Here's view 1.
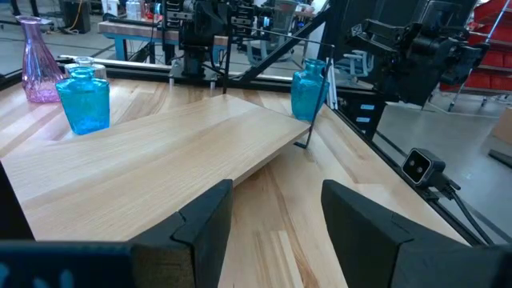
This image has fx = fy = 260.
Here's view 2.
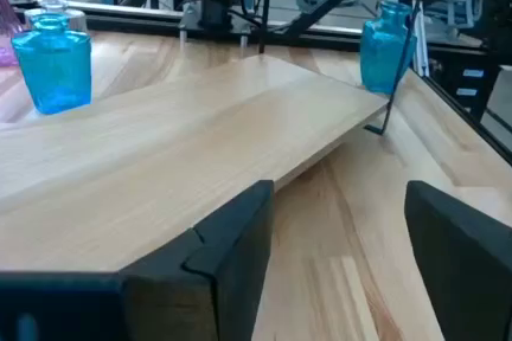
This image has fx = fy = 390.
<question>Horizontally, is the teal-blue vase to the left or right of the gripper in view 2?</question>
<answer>left</answer>
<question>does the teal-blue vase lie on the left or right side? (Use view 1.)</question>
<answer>left</answer>
